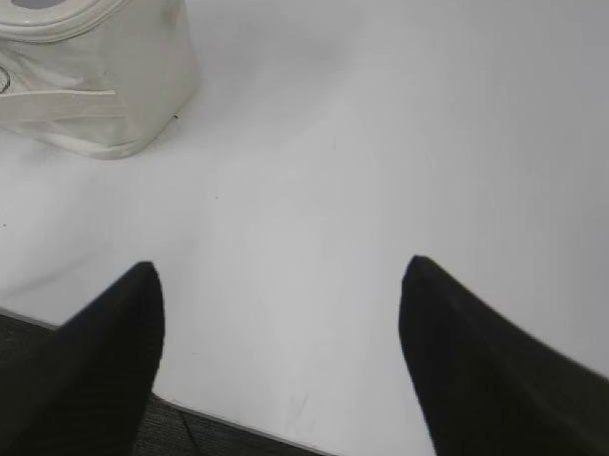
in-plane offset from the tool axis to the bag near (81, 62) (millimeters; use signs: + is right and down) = -117, -24
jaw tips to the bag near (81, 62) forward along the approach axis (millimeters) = 205
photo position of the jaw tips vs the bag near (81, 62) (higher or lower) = lower
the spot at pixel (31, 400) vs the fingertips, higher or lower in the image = lower
